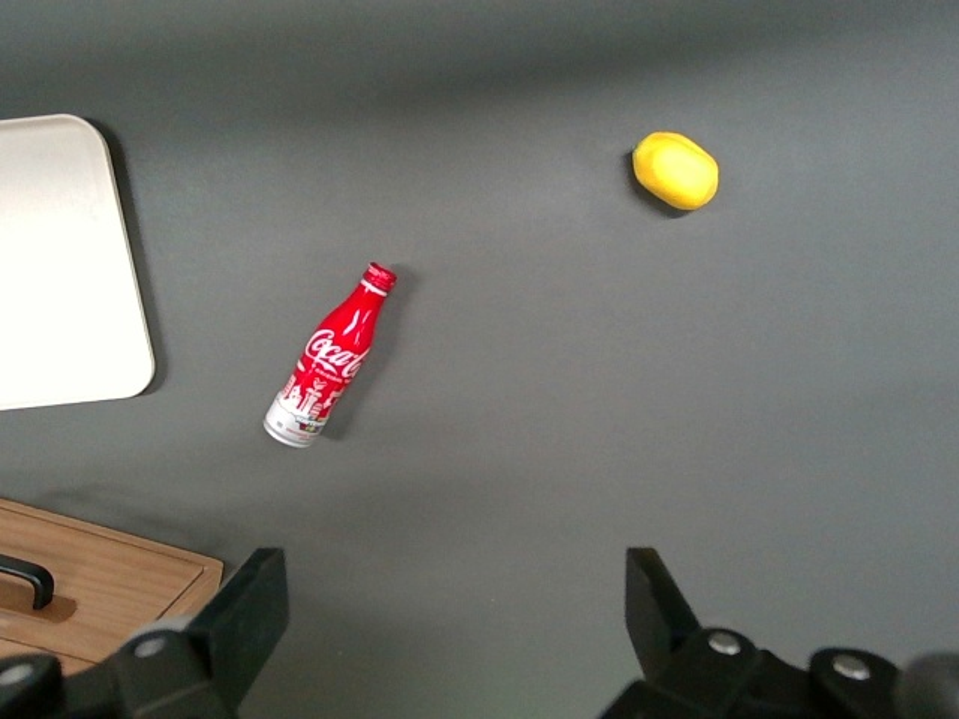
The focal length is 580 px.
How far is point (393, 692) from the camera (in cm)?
65.1
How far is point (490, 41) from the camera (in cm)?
52.3
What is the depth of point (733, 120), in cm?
53.6
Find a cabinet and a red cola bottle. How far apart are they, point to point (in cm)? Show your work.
Cabinet: at (105, 586), depth ≈ 53.5 cm
Red cola bottle: at (330, 357), depth ≈ 53.0 cm
Difference across the image ≈ 30.3 cm
Depth difference = 53.5 - 53.0 = 0.5 cm
Straight-line distance = sqrt(difference across the image^2 + depth difference^2) = sqrt(30.3^2 + 0.5^2) = 30.3 cm
